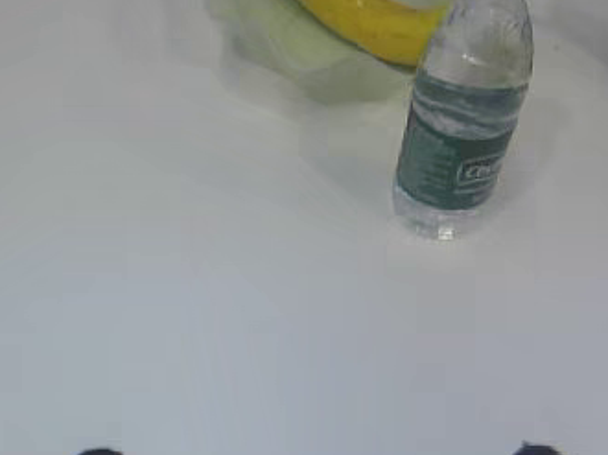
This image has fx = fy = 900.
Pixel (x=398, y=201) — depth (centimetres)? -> 54.8cm
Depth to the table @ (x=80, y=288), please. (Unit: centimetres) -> 50.8cm
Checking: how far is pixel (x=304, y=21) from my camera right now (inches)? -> 26.9in
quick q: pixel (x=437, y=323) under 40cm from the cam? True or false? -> false
